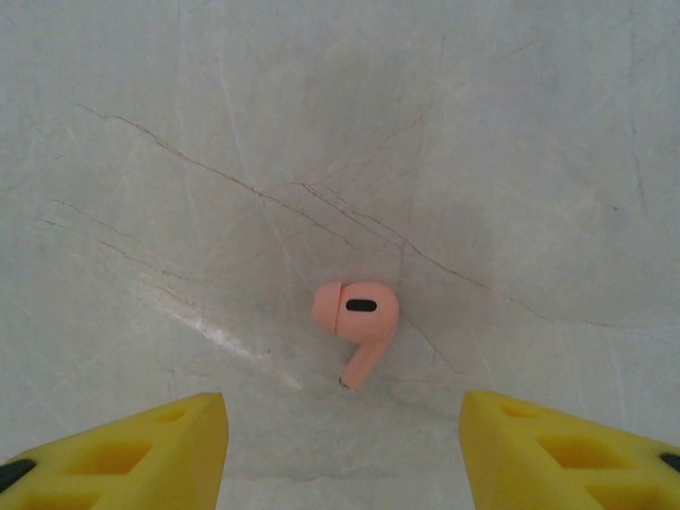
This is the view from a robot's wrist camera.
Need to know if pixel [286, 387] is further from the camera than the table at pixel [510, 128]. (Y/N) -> Y
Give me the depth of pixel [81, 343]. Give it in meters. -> About 0.120 meters
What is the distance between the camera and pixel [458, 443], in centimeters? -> About 12.4 centimeters
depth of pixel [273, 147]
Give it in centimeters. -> About 9.8 centimeters
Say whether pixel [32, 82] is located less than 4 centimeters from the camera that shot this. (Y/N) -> N
